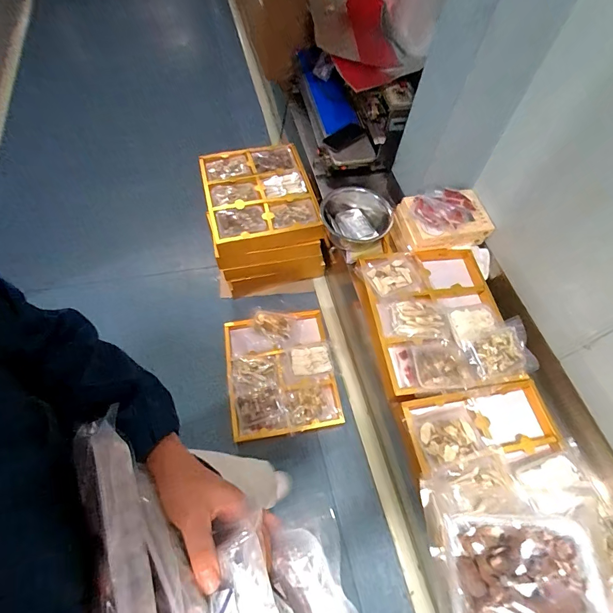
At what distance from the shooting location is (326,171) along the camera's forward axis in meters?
1.290

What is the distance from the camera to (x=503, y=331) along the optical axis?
0.994 m

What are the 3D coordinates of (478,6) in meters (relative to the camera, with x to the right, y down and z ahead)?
(0.377, -0.658, 0.800)

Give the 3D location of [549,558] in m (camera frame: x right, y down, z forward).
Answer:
(0.223, 0.232, 0.335)

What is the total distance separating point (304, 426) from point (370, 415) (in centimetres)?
25.3

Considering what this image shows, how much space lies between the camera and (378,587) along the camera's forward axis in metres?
1.087

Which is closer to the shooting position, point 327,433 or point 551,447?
point 551,447

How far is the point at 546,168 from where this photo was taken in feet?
3.258

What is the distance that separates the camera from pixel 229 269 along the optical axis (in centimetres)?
129.7

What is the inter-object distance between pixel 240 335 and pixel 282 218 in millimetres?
451

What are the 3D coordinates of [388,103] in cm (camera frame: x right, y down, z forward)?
(27.5, -68.3, 122.6)

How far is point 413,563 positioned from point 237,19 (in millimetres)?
1940

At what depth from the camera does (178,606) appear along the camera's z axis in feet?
0.850

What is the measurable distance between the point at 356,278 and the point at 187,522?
0.977 metres

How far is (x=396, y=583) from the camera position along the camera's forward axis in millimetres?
1096

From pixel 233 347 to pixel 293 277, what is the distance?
0.367 meters

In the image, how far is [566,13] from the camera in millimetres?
786

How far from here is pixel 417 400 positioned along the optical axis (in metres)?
0.923

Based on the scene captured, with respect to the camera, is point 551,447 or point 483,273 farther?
point 483,273

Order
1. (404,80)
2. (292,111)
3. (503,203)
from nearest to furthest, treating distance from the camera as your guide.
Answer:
(503,203)
(404,80)
(292,111)

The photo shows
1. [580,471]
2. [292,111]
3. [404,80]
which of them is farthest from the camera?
[292,111]

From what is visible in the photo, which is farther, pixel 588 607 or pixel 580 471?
pixel 580 471

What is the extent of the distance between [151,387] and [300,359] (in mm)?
941
